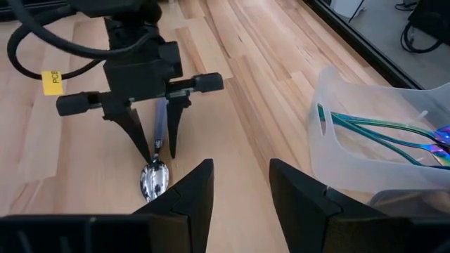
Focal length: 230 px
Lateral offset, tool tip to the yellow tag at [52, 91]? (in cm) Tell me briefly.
Roughly 19.7 centimeters left for the yellow tag at [52, 91].
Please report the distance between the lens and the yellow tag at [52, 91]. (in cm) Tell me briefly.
Roughly 24.6 centimeters.
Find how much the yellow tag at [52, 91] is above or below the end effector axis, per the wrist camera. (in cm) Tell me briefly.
Estimate: 0.7 centimeters up.
